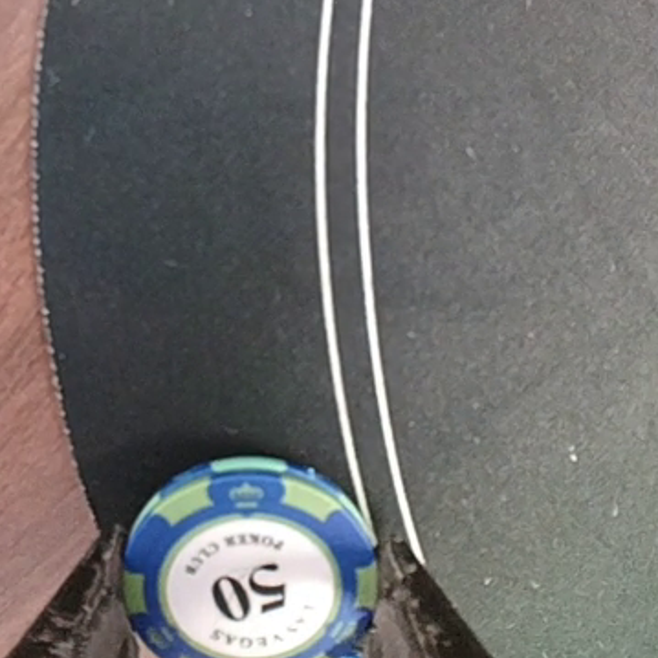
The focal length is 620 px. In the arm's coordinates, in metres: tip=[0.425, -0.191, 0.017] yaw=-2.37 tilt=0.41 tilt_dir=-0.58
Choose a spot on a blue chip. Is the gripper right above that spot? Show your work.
Blue chip: at (250, 552)
Where the gripper would land: (250, 569)
Gap right in the picture ≈ 0.001 m
Gap up in the picture ≈ 0.008 m
Picture right, in the arm's axes = (cos(yaw), sin(yaw)) = (cos(-2.37), sin(-2.37)) = (-0.717, -0.697)
Picture up, in the arm's axes = (-sin(yaw), cos(yaw)) = (0.697, -0.717)
Move = gap right × picture right + gap up × picture up = 0.001 × (-0.717, -0.697) + 0.008 × (0.697, -0.717) = (0.005, -0.006) m
Goal = tip + move = (0.425, -0.191) + (0.005, -0.006) = (0.430, -0.197) m
Length of the move = √(0.005² + (-0.006)²) = 0.008 m
Lined up (within 0.02 m)? 0.008 < 0.02, so yes
